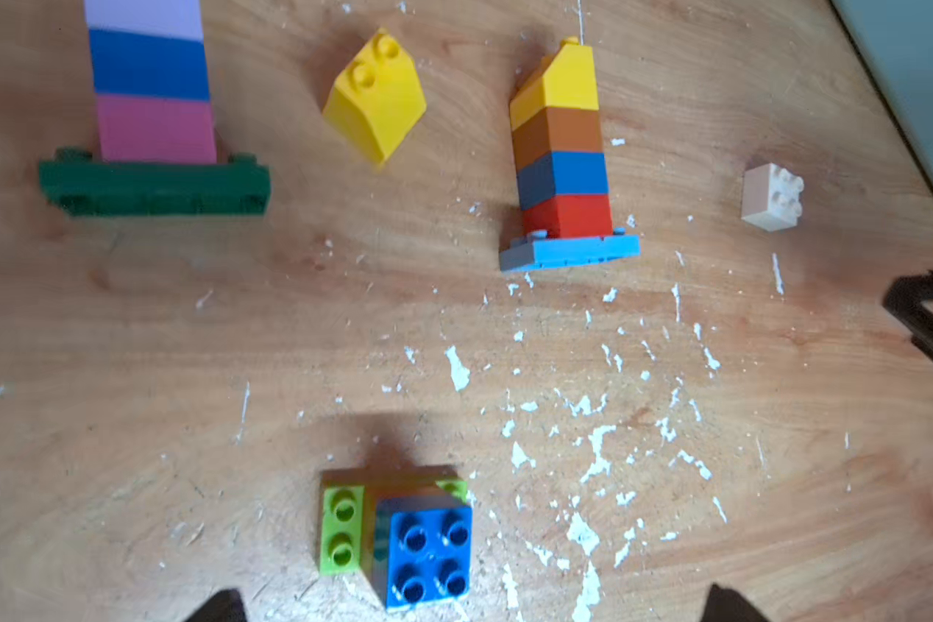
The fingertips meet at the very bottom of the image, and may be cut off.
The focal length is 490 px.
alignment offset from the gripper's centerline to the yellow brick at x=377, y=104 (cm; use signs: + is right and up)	(-4, 7)
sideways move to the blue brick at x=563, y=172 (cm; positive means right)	4
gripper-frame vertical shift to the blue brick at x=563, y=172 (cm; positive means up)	5
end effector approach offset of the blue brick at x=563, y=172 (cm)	17
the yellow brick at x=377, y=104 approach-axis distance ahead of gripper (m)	0.15
